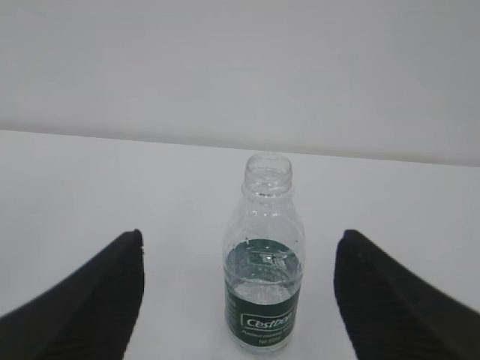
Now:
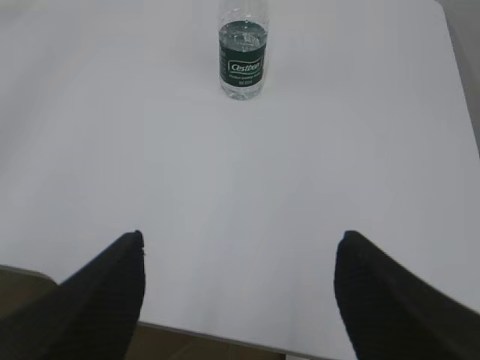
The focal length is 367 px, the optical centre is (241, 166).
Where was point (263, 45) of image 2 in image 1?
[297, 290]
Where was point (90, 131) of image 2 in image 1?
out of view
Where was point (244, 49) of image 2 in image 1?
[265, 301]
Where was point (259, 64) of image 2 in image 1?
[292, 314]
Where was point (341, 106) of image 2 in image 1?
out of view
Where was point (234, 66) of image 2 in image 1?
[251, 321]
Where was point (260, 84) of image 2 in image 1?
[291, 334]
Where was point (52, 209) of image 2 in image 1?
out of view
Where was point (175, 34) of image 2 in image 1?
[162, 236]
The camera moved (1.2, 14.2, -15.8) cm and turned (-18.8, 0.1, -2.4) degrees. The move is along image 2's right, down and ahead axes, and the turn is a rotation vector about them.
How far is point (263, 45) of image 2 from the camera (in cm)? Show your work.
In image 1: (297, 290)
Lens distortion: small
With the camera's turn undone = (297, 290) rotated by (18.8, -0.1, 2.4) degrees = (291, 167)
Disparity in y = 167 - 45 = 122 px
Pixels from centre = 167 - 166 = 1 px
Depth = (focal length × move down - pixels from centre × move ahead) / disparity = (367 × 14.2 - 1 × (-15.8)) / 122 = (5211.4 - (-15.8)) / 122 = 5227.2 / 122 = 42.8 cm
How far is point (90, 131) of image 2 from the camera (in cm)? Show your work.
In image 1: out of view, so can't triangulate
Depth by eye ≈ 45.5 cm
